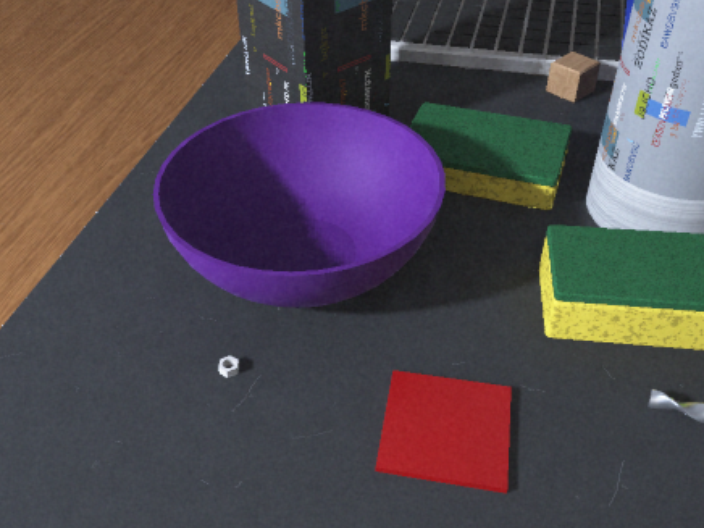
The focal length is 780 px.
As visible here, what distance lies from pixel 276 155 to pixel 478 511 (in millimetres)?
256

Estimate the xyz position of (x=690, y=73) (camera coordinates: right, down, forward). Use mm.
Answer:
(167, -94, 403)

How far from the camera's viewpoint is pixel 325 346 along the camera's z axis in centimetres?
42.0

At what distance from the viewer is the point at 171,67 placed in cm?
197.1

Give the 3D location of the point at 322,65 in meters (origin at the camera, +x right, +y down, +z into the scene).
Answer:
(-0.020, -0.127, 0.503)

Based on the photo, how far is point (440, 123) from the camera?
537mm

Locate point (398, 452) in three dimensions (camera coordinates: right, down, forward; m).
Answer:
(0.021, 0.087, 0.366)

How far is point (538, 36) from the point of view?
25.49 inches

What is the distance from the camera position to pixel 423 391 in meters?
0.393

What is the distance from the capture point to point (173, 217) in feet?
1.440

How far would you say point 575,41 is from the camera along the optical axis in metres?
0.640

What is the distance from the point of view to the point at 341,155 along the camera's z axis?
0.500 metres

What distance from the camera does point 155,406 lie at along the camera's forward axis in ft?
1.278
